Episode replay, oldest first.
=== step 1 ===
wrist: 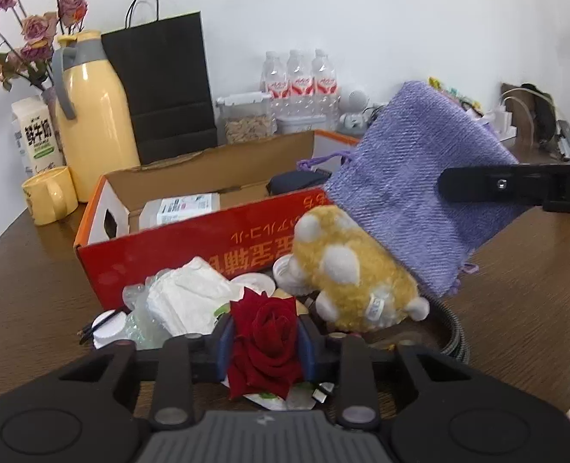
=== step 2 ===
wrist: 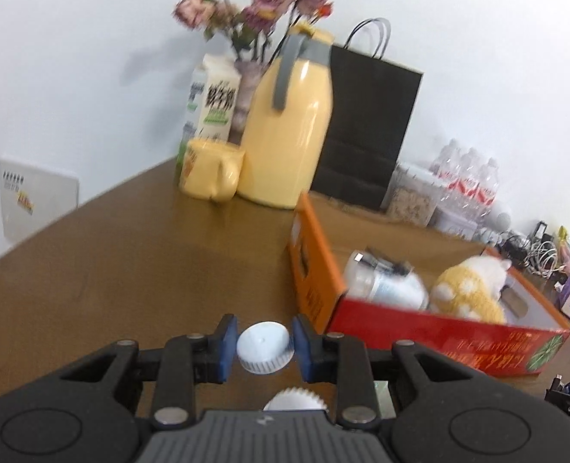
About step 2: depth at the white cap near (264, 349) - 132 millimeters
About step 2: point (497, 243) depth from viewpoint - 749 millimeters
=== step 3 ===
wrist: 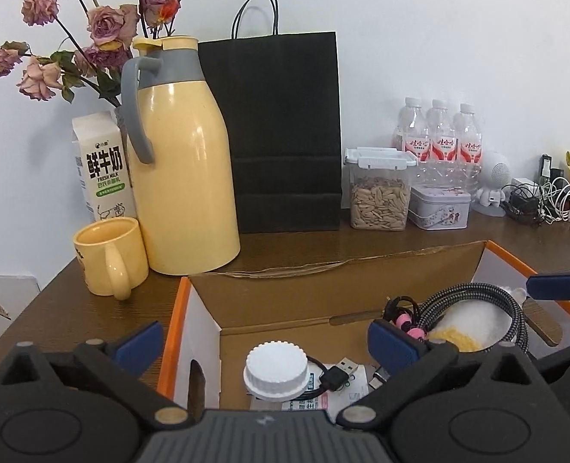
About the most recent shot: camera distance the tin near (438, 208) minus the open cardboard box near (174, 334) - 312 millimeters
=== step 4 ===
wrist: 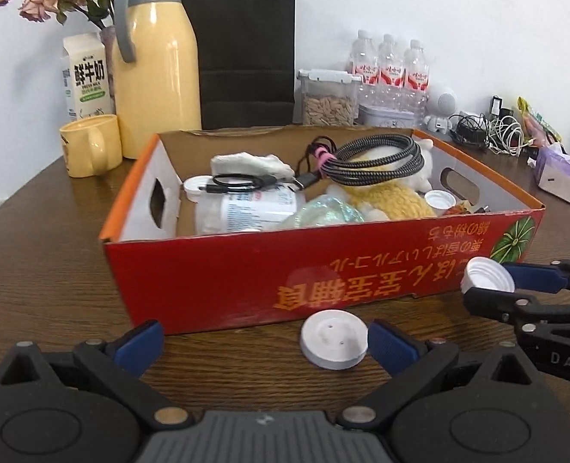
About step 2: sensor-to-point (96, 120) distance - 750 millimeters
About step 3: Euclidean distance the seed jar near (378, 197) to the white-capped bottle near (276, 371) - 393 millimeters
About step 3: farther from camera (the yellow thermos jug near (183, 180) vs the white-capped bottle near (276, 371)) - the yellow thermos jug
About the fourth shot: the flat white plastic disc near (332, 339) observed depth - 176 millimeters
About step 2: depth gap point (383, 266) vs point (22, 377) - 176 millimeters
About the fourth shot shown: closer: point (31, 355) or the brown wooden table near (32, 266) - point (31, 355)
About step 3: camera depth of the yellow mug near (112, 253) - 331 millimeters
